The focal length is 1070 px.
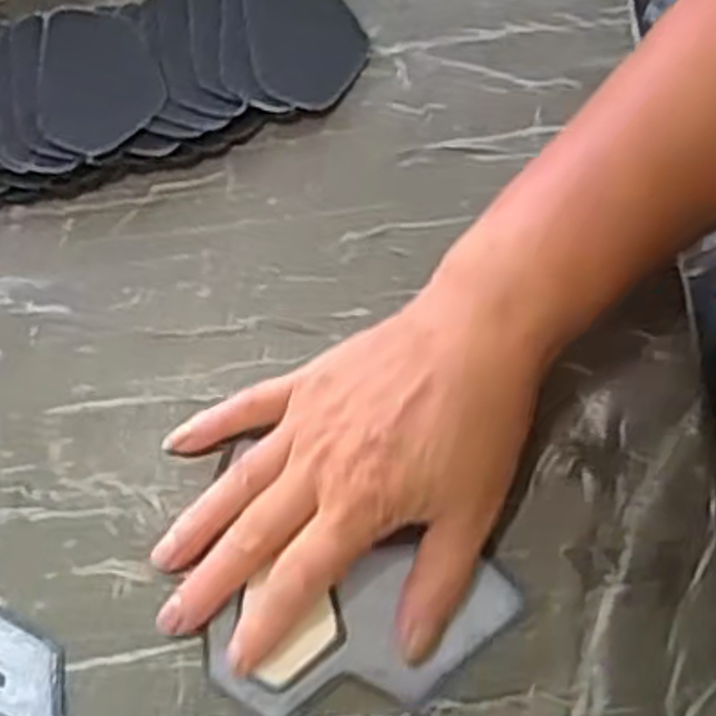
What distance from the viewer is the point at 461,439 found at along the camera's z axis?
378mm

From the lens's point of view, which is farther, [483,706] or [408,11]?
[408,11]

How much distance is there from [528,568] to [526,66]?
8.66 inches

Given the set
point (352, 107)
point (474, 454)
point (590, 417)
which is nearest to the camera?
point (474, 454)

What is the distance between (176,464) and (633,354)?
19.0cm

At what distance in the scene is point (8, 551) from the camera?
16.40 inches

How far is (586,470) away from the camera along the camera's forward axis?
42.4cm

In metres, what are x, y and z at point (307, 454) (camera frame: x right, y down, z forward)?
(-0.019, 0.035, 0.392)

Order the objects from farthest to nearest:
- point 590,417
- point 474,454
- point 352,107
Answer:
point 352,107 > point 590,417 > point 474,454

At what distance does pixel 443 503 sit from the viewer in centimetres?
38.3

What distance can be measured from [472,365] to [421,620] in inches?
3.79

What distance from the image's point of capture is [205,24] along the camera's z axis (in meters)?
0.47

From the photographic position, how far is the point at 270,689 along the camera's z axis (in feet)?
1.30

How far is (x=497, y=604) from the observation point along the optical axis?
40.6 cm

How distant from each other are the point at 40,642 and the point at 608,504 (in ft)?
0.75

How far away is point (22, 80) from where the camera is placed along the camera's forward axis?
1.512 feet

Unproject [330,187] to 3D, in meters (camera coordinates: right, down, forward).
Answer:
(-0.012, -0.073, 0.463)

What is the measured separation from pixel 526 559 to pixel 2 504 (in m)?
0.21

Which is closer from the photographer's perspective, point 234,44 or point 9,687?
point 9,687

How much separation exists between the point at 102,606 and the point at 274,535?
0.08 metres

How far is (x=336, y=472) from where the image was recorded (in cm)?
38.4

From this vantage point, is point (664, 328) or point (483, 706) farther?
point (664, 328)

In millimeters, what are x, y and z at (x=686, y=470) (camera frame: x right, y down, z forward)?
(129, 44, 424)
